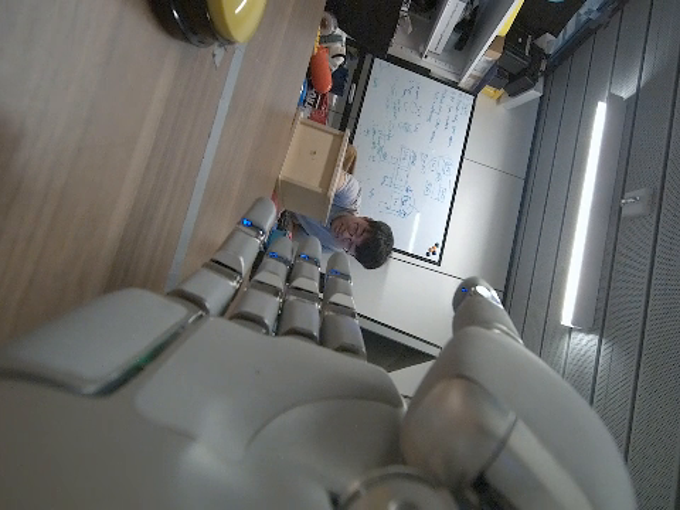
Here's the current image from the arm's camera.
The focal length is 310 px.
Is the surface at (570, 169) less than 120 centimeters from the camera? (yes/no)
no
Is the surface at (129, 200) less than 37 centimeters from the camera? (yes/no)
yes
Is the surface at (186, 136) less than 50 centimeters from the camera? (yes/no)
yes
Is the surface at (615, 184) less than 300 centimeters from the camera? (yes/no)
yes
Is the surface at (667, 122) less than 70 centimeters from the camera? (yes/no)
no
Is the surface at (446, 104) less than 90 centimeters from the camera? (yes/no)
no
